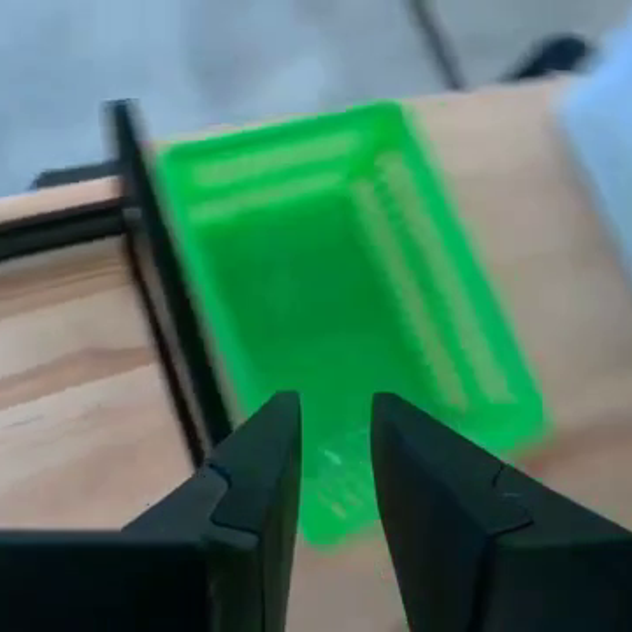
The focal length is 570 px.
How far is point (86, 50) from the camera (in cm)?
142.7
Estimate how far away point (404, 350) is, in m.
0.284
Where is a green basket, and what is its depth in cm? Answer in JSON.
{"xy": [346, 306], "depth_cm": 28.3}
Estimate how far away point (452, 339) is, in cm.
27.1
